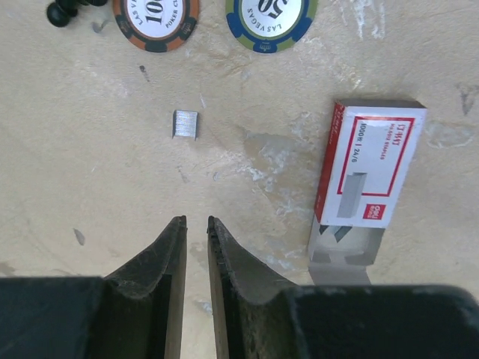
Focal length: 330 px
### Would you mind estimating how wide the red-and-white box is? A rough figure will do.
Around 0.04 m across.

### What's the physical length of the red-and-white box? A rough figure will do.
0.07 m, roughly.

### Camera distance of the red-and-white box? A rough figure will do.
Approximately 0.15 m.

